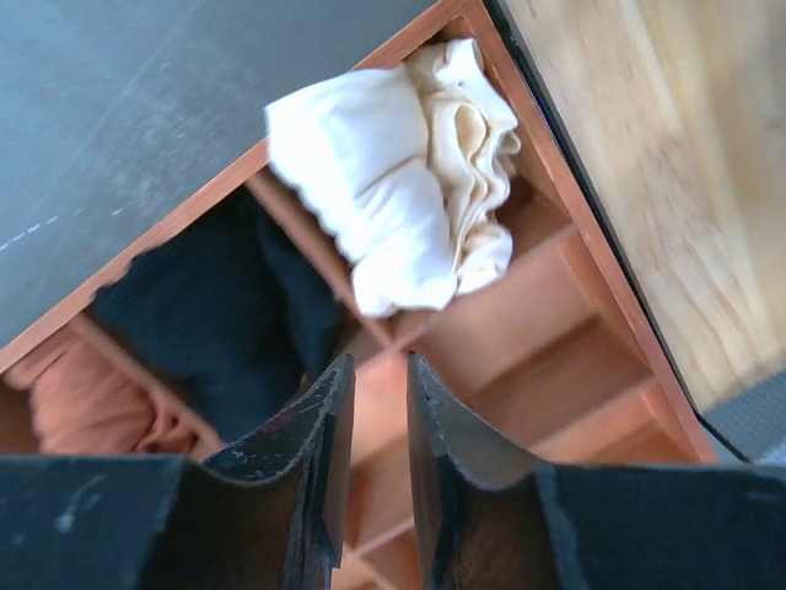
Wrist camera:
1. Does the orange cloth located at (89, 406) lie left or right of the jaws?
left
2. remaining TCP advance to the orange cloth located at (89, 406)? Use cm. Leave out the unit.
1.1
